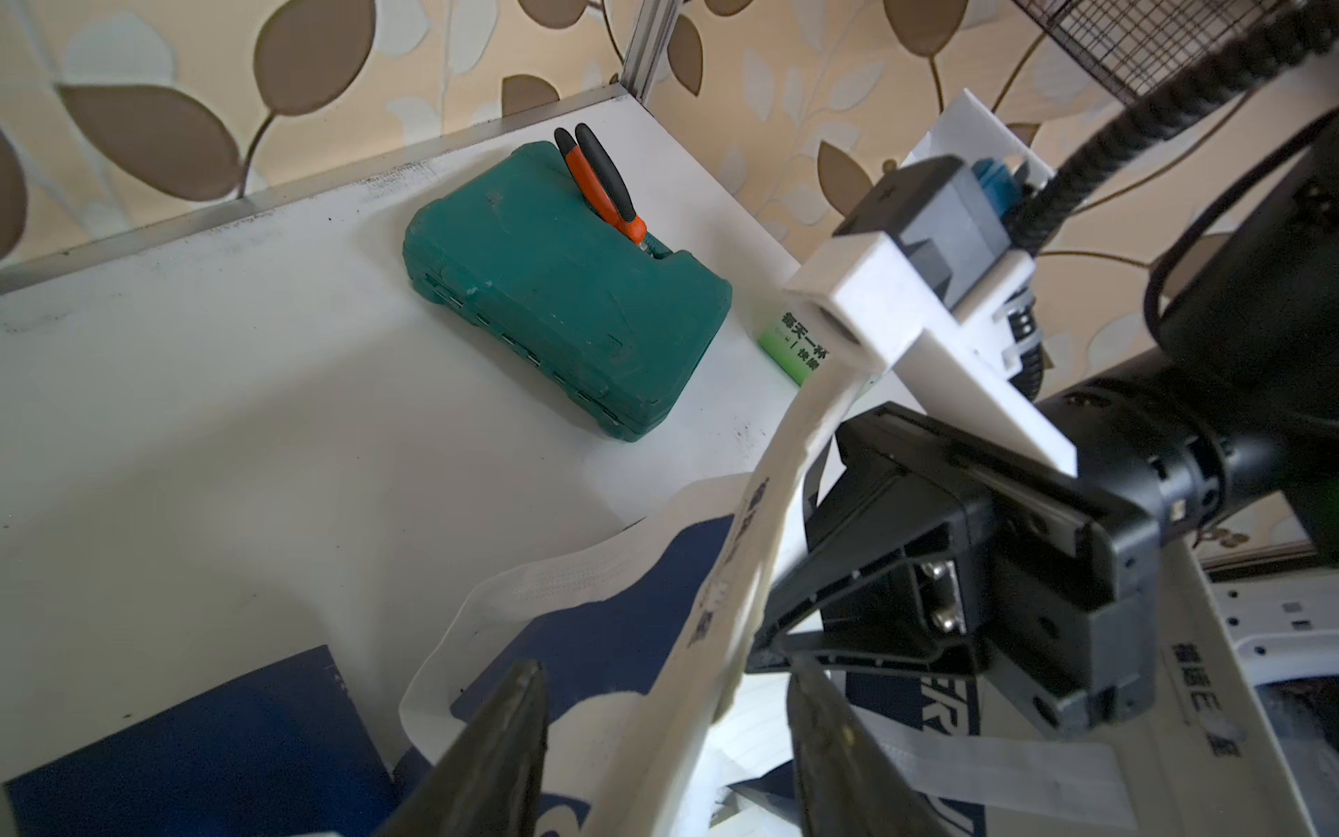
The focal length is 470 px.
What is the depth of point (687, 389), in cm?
45.7
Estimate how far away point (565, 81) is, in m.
0.580
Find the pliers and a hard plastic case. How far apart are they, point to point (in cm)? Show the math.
Pliers: at (602, 173), depth ≈ 39.8 cm
Hard plastic case: at (565, 290), depth ≈ 37.8 cm
Offset in the image plane ≈ 10.2 cm
Depth offset = 39.8 − 37.8 = 2.0 cm
Total distance = √(offset in the image plane² + depth offset²) = √(10.2² + 2.0²) = 10.4 cm
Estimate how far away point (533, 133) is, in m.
0.528
